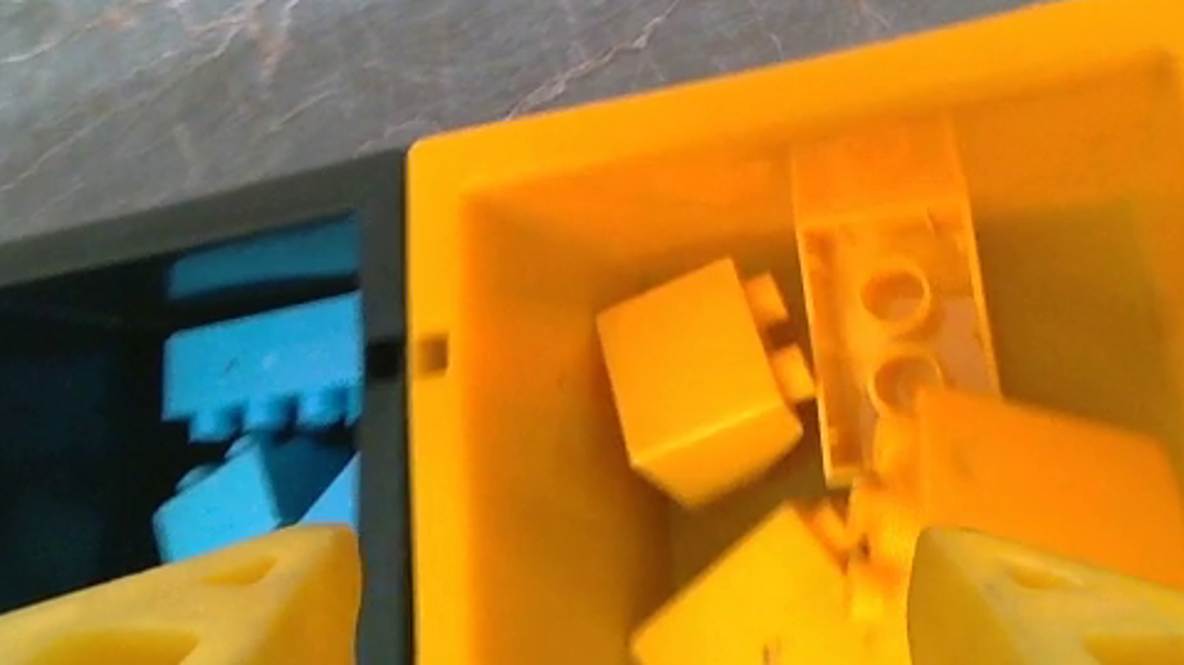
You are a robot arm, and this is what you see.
[request] The orange lego near 705,399 and the orange-yellow plastic bin near 1083,144: which one is nearer to the camera? Tell me briefly.
[reply] The orange-yellow plastic bin, it seems.
[request] How much is the width of the orange lego near 705,399? [metres] Round it. Answer in a sentence.
[reply] I'd estimate 0.03m.
